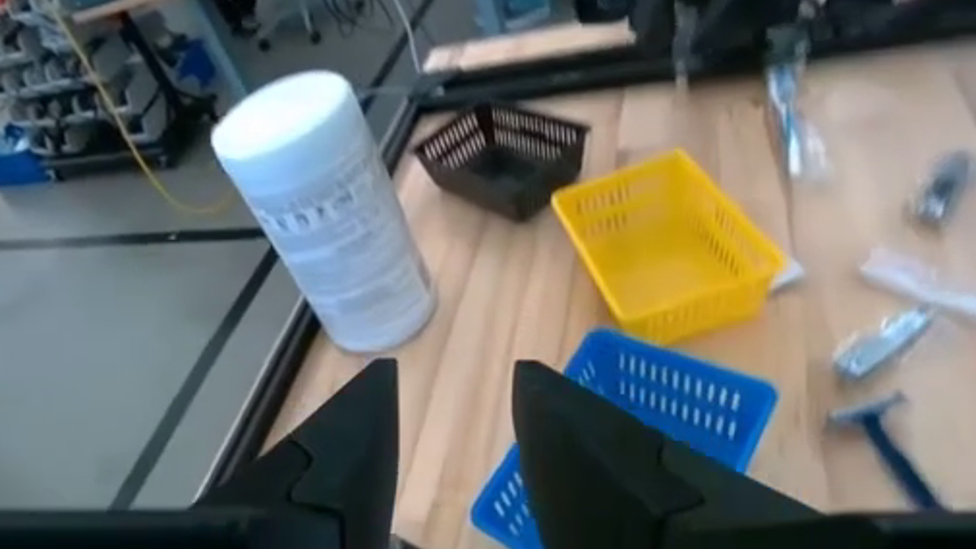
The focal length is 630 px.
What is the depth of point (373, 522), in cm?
7.9
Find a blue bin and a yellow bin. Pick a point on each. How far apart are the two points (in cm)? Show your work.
Blue bin: pixel (690, 397), depth ~ 38.5 cm
Yellow bin: pixel (681, 260), depth ~ 49.5 cm
Difference in the image plane ~ 9.9 cm
Depth difference = 49.5 - 38.5 = 11.0 cm
Distance = sqrt(difference in the image plane**2 + depth difference**2) = sqrt(9.9**2 + 11.0**2) = 14.8 cm
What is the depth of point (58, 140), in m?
3.09
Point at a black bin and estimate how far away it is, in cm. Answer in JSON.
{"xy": [505, 151], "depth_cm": 68.0}
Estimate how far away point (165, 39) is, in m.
3.04
